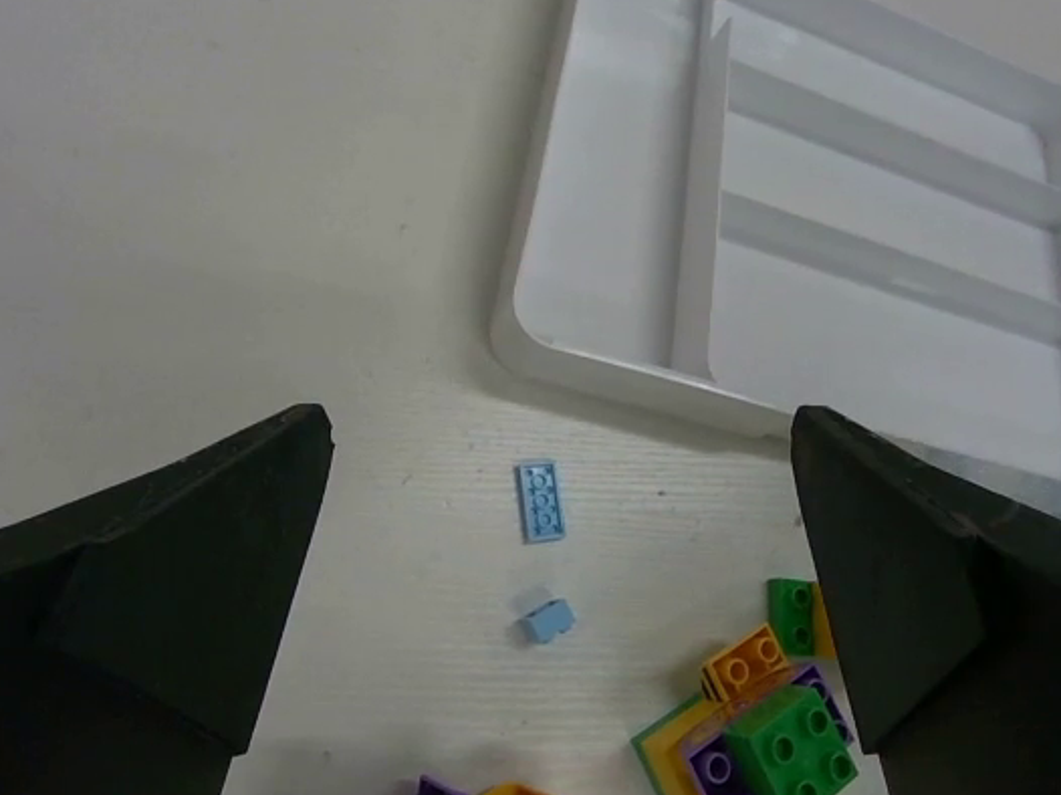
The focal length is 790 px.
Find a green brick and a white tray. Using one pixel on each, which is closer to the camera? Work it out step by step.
Green brick: at (787, 747), depth ≈ 25.8 cm
White tray: at (715, 218), depth ≈ 35.7 cm
Comparison: 25.8 < 35.7
Closer to the camera: green brick
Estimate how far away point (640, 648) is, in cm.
31.9
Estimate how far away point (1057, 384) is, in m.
0.454
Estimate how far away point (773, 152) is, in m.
0.433
